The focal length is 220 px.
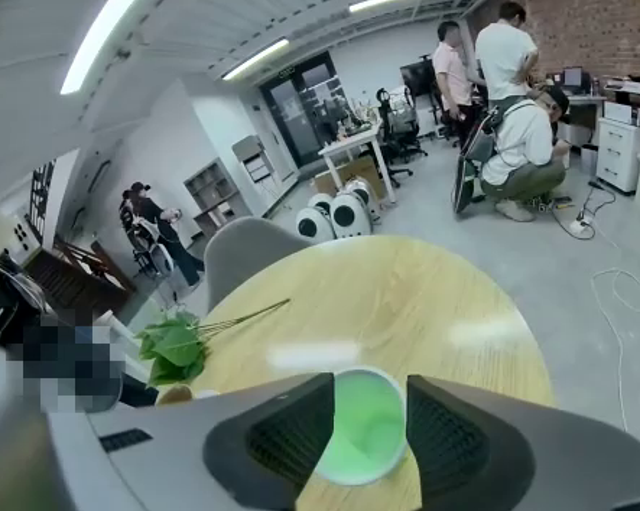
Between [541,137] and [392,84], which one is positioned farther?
[392,84]

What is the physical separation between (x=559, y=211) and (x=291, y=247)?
6.166ft

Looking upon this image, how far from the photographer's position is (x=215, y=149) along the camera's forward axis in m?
3.459

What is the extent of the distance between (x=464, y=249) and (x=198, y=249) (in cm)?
427.3

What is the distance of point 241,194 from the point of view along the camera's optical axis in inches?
150.85

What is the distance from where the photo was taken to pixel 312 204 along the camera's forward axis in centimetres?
217.0

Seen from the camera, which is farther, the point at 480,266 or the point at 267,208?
the point at 267,208

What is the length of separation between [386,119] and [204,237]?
3.850 m

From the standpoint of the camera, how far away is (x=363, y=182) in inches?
79.74

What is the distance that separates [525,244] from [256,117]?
5506mm

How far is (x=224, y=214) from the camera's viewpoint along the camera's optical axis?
3.656m

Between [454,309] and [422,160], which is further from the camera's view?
[422,160]

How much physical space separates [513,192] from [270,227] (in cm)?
154.4

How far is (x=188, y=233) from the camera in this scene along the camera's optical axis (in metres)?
4.374

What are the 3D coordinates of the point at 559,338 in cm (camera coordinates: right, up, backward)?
(102.6, -36.3, -55.2)

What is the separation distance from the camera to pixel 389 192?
7.282ft

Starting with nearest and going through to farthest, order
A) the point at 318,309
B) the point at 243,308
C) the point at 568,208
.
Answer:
the point at 318,309 < the point at 243,308 < the point at 568,208

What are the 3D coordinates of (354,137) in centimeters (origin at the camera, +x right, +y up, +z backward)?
(32.4, 125.4, -216.1)

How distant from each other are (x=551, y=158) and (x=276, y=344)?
67.54 inches

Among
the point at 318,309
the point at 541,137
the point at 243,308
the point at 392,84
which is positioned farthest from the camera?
the point at 392,84

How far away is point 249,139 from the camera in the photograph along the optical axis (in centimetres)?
333.1

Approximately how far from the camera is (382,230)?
1.942m

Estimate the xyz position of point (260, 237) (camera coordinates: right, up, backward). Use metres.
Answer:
(-0.218, 0.066, -0.815)
